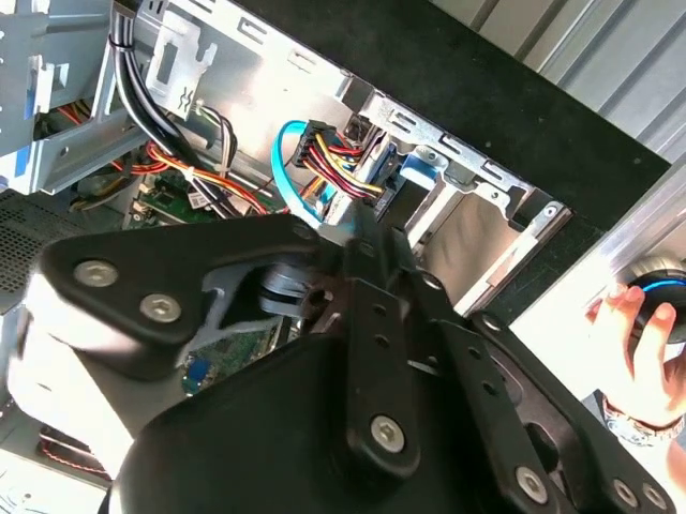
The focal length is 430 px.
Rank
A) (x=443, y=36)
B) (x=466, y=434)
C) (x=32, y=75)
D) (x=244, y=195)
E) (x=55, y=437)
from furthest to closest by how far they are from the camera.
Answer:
(x=55, y=437), (x=244, y=195), (x=32, y=75), (x=443, y=36), (x=466, y=434)

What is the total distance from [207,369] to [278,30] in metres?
0.41

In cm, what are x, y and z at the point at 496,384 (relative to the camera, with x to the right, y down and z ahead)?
(3.2, 2.7, 8.7)

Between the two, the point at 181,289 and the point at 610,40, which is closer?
the point at 181,289

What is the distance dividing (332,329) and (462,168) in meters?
0.13

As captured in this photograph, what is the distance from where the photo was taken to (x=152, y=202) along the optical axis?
34.5 cm

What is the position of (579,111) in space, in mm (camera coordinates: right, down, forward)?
(91, -55, 162)

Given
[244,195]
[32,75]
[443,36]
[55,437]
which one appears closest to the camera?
[443,36]

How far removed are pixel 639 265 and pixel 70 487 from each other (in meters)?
0.53

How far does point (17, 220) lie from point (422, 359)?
1.219ft

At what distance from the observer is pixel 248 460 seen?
0.06 metres

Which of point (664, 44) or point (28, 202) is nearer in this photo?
point (664, 44)

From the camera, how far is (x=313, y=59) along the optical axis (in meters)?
0.17

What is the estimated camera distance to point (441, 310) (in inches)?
4.57

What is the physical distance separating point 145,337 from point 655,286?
41.9cm

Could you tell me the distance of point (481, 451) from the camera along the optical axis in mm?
70

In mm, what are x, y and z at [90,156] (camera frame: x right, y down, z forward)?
(-157, -61, 263)

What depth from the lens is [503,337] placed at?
11.4cm

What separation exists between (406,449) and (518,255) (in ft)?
0.53

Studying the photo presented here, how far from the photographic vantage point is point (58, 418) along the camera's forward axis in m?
0.07

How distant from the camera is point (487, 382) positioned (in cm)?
8.6

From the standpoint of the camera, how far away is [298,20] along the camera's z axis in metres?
0.16

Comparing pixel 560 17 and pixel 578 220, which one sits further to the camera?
pixel 560 17
